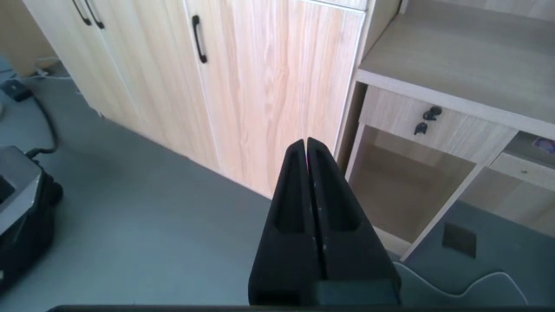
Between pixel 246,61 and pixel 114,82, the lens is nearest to pixel 246,61.
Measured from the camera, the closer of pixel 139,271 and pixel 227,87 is pixel 227,87.
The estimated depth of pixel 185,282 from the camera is 36.5 inches.
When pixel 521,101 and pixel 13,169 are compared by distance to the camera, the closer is pixel 521,101.
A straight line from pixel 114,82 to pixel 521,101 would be 47.4 inches long.
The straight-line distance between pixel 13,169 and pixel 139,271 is 22.0 inches.
